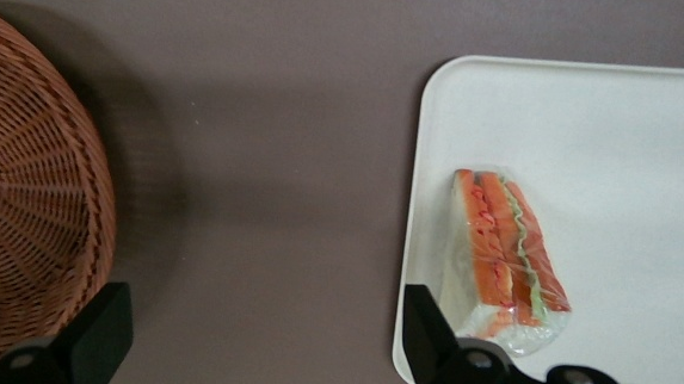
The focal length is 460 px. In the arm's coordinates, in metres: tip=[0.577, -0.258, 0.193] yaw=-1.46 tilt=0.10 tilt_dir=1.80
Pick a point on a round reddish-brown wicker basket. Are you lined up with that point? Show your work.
Round reddish-brown wicker basket: pixel (19, 228)
Spot straight below the gripper: (311, 167)
Error right in the picture ≈ -0.230 m
Error up in the picture ≈ -0.048 m
Picture right, in the arm's axes = (cos(yaw), sin(yaw)) = (cos(-1.46), sin(-1.46)) = (0.111, -0.994)
Picture up, in the arm's axes = (-sin(yaw), cos(yaw)) = (0.994, 0.111)
Move = error right * picture right + error up * picture up = -0.230 * (0.111, -0.994) + (-0.048) * (0.994, 0.111) = (-0.073, 0.223) m
New position = tip + move = (0.577, -0.258) + (-0.073, 0.223) = (0.504, -0.035) m
Length of the move = sqrt((-0.073)^2 + 0.223^2) = 0.235 m
Lined up (within 0.02 m)? 0.235 >= 0.02, so no
